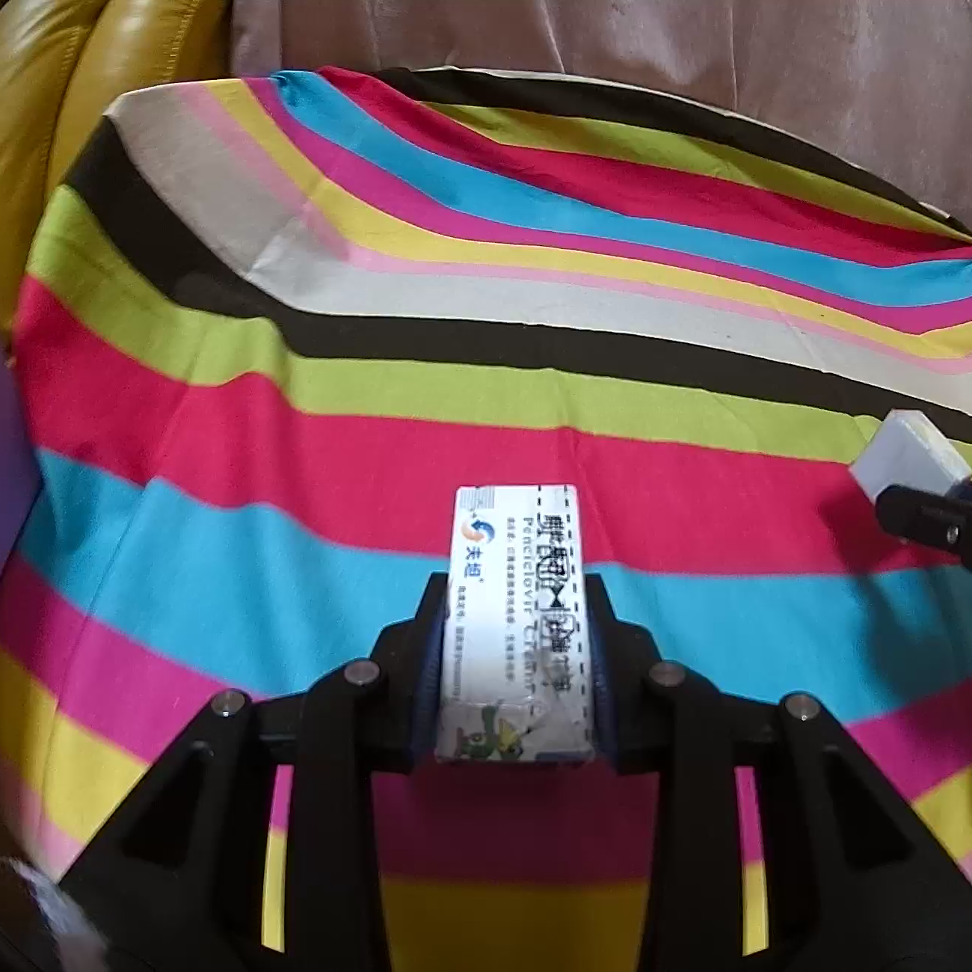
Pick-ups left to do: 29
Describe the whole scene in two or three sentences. A black gripper holds a small white box with printed text above a surface covered in bright, multicoloured stripes. Another pale object and a dark gripper-like part show at the right edge. Something yellow and padded is at the top left, with a dull pinkish-brown fabric behind.
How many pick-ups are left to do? 29 pick-ups
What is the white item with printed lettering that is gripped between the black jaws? It is a carton labelled Penciclovir Cream.
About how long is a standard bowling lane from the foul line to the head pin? It is about 18.3 metres, or 60 feet, long.
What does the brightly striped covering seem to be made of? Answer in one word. Fabric
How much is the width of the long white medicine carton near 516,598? My estimate is 1.3 in.
